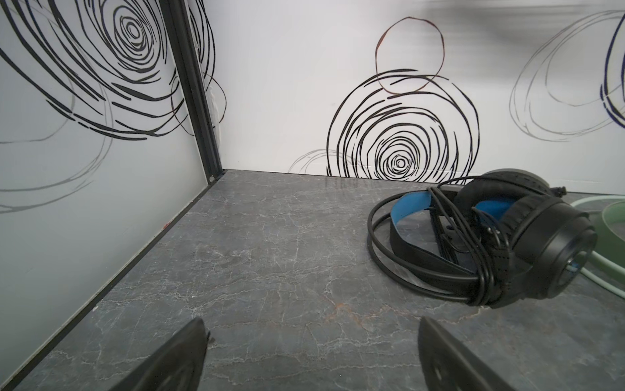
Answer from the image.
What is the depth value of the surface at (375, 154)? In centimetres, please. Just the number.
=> 50.1
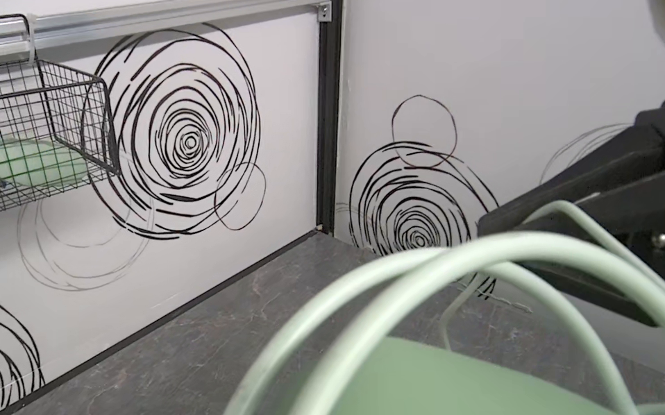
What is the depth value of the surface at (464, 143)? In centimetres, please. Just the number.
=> 81.0
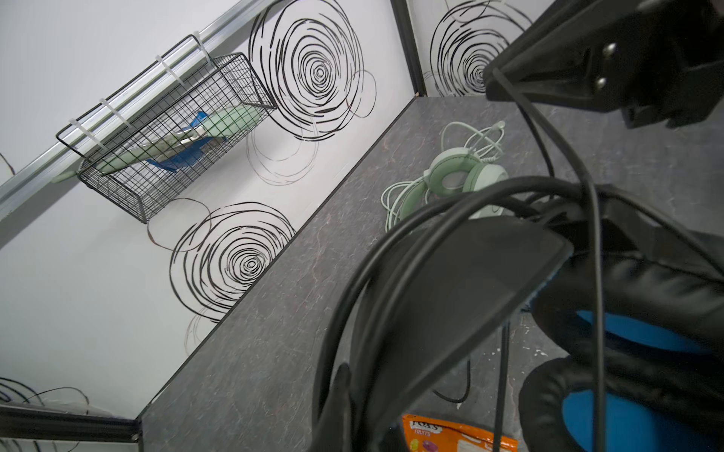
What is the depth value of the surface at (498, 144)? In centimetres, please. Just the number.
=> 57.3
